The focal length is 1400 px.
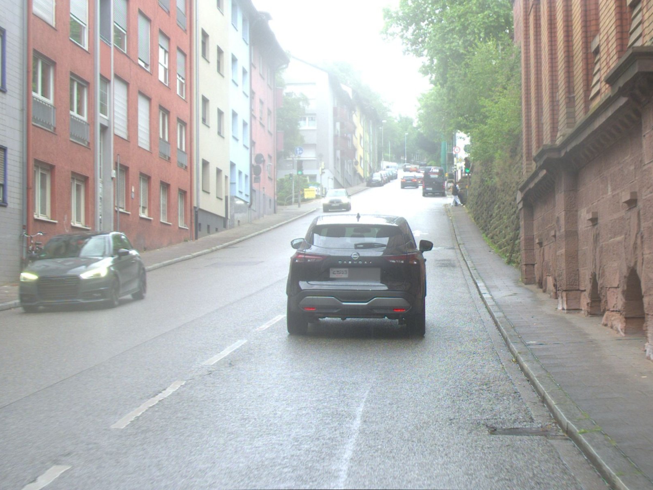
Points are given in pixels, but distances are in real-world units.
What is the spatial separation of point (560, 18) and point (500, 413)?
1483 cm

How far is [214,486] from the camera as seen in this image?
26.6 feet

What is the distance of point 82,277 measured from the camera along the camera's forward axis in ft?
81.9

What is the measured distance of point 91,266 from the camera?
24952 mm

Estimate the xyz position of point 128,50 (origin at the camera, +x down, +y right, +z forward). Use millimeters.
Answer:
(-6056, -6190, 43742)

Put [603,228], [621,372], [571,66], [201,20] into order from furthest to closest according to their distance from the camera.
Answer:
[201,20], [571,66], [603,228], [621,372]

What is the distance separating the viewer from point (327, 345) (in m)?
17.3

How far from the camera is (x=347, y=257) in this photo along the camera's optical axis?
17345mm

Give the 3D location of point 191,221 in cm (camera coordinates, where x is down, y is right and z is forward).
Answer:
(-89, -523, 5406)

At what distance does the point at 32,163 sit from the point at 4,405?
888 inches

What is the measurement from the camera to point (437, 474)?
8.72 metres

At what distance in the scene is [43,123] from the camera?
34243mm

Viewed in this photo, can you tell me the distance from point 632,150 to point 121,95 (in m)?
28.1

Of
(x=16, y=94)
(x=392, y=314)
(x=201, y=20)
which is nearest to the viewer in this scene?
(x=392, y=314)

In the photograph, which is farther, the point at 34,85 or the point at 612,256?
the point at 34,85

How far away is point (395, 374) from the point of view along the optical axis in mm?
14363

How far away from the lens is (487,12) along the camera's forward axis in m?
76.9

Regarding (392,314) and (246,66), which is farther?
(246,66)

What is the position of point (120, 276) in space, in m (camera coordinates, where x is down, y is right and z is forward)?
(0.56, -3.68, 24.98)

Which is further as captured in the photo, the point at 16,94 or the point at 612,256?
the point at 16,94

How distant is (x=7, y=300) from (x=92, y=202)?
13.8 m

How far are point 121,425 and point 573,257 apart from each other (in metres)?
12.2

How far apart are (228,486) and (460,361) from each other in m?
7.68
